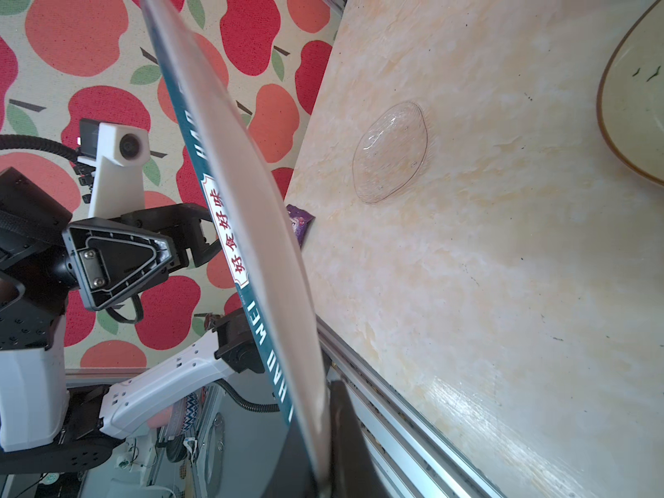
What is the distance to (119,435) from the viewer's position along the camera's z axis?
0.401m

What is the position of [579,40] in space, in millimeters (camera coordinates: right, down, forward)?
(243, -192, 273)

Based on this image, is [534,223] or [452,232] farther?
[452,232]

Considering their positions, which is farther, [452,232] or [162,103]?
[162,103]

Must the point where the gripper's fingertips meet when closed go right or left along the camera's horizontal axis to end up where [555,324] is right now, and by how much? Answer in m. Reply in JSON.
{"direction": "right", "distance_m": 0.196}

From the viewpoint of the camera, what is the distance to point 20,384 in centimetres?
29.8

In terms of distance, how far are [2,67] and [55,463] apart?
591mm

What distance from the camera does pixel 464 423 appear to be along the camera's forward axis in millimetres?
289

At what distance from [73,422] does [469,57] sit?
0.715 meters

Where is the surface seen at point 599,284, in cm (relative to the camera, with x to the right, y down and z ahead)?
(21.4, 2.7, 23.3)

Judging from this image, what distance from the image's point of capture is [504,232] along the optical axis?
0.294 metres

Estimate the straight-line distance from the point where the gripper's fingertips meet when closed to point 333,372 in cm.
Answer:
37.5

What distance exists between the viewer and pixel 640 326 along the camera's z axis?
21.2 cm

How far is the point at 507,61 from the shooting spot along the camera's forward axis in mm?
326

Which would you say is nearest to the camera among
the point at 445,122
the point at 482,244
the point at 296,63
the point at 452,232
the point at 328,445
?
the point at 328,445

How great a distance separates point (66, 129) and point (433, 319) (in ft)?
2.340

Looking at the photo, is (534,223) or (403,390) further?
(403,390)

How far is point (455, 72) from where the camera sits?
0.380 metres

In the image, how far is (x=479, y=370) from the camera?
28.8 cm

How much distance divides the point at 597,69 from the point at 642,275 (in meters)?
0.180

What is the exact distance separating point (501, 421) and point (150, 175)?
0.717m

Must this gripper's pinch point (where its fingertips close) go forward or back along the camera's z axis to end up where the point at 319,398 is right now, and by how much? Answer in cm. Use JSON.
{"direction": "back", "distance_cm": 2.4}

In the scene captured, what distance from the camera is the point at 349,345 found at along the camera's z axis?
0.436 meters

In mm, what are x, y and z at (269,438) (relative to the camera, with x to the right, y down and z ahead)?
(-121, 339, 544)

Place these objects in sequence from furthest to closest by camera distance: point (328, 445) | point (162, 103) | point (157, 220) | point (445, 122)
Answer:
point (162, 103)
point (445, 122)
point (157, 220)
point (328, 445)

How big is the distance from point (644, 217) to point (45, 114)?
839 millimetres

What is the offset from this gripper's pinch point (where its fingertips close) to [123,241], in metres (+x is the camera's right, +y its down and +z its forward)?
(-0.153, -0.052, 0.107)
